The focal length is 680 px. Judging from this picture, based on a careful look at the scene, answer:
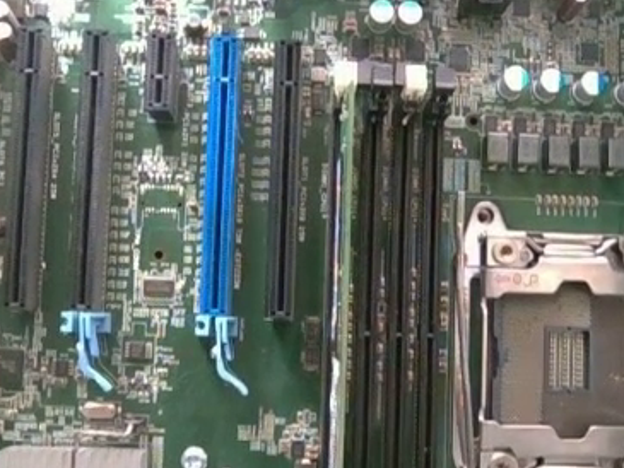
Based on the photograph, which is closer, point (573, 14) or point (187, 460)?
point (187, 460)

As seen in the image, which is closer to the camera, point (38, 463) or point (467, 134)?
point (38, 463)

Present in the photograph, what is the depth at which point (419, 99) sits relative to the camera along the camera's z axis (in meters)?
0.217

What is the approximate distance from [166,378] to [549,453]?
0.414ft

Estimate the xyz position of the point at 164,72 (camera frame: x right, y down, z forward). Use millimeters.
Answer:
(-47, -51, 219)

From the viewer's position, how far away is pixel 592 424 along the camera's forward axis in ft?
0.706

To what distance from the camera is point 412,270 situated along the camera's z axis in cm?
22.0

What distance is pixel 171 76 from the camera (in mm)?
220

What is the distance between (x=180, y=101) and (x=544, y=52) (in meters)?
0.126

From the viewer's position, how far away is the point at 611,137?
230mm

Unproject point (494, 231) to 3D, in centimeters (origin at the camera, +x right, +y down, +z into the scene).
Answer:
(6.1, -0.1, 22.4)

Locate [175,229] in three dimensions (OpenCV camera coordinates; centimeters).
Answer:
(-4.5, -0.1, 22.2)

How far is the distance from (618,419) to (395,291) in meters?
0.086

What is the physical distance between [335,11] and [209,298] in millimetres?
106

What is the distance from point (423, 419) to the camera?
0.699 ft

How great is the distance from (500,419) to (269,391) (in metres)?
0.076

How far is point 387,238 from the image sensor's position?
8.75 inches

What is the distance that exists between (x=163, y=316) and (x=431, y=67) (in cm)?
12.3

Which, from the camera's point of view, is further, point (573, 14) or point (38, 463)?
point (573, 14)

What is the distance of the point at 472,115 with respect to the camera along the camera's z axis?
0.759 feet

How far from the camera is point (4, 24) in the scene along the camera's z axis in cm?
21.9
